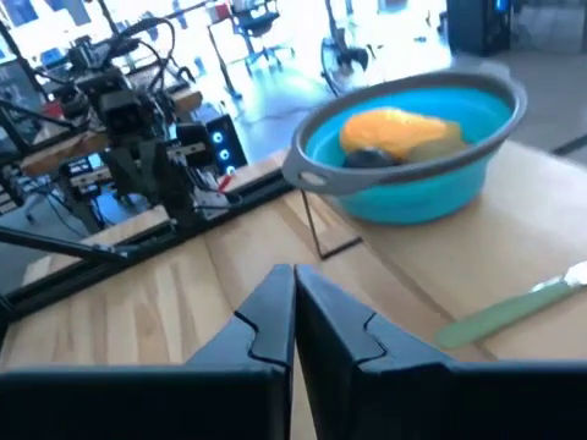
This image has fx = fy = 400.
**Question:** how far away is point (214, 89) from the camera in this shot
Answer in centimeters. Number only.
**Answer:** 469.9

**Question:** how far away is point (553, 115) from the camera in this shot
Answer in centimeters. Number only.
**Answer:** 236.2

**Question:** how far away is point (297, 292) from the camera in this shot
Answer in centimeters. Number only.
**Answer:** 8.9

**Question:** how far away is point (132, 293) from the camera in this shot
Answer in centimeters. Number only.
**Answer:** 64.0

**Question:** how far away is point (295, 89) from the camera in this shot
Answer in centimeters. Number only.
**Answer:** 402.5

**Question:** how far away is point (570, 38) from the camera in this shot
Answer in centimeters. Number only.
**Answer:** 306.3

